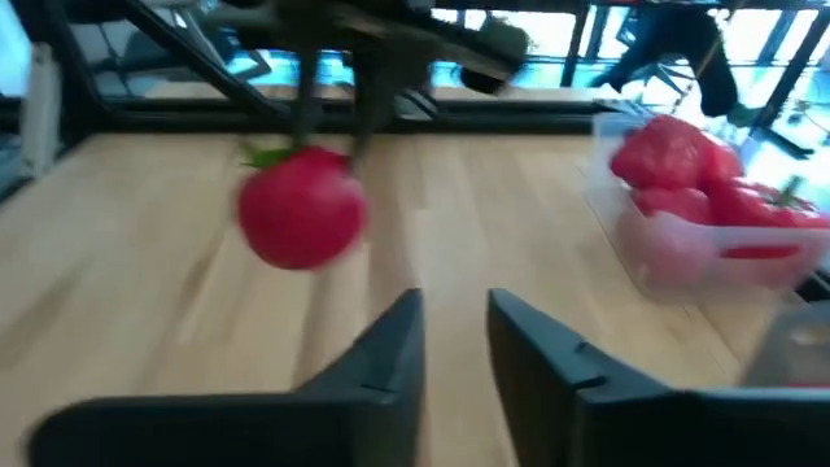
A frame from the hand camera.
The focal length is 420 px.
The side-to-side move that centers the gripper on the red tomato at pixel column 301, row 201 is 6.8cm left.
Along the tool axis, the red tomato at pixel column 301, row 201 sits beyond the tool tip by 9.5cm.
